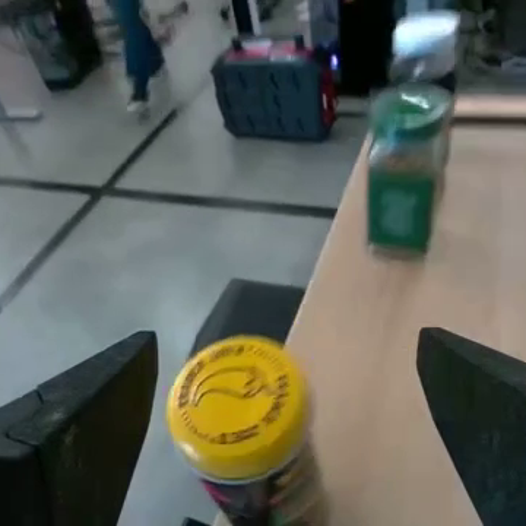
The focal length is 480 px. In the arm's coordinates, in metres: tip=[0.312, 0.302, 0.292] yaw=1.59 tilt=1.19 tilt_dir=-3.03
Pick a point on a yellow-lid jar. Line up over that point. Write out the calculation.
Yellow-lid jar: at (237, 417)
Where the gripper would land: below the image
Offset right in the image ≈ -0.024 m
Offset up in the image ≈ 0.009 m
Image right, in the arm's axes = (cos(yaw), sin(yaw)) = (cos(1.59), sin(1.59)) = (-0.019, 1.000)
Image up, in the arm's axes = (-sin(yaw), cos(yaw)) = (-1.000, -0.019)
Move = offset right × image right + offset up × image up = -0.024 × (-0.019, 1.000) + 0.009 × (-1.000, -0.019) = (-0.009, -0.024) m
New position = tip + move = (0.312, 0.302) + (-0.009, -0.024) = (0.303, 0.278) m
Distance to move = √((-0.009)² + (-0.024)²) = 0.026 m
Already lined up (within 0.02 m)? 0.026 ≥ 0.02, so no
